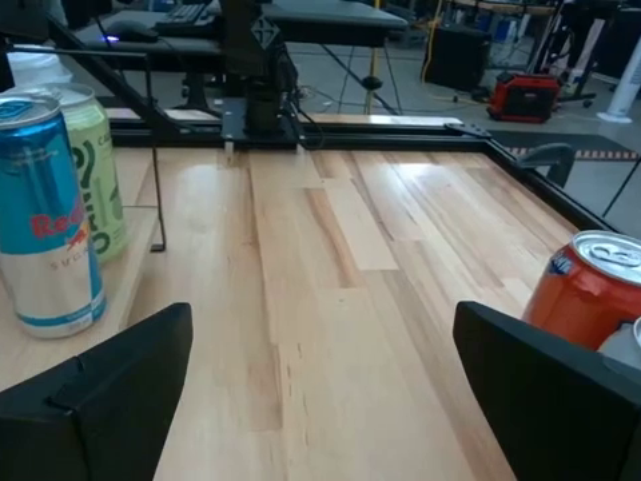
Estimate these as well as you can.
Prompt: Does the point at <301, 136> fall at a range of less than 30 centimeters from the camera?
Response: no

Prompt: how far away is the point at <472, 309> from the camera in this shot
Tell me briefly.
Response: Roughly 10.2 centimeters from the viewpoint.

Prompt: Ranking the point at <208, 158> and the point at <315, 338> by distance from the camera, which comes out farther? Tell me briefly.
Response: The point at <208, 158> sits farther back.

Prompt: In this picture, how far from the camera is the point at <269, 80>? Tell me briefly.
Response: Estimated at 61.3 centimeters.

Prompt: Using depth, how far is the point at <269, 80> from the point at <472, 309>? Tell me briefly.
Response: It comes to 57.5 centimeters.

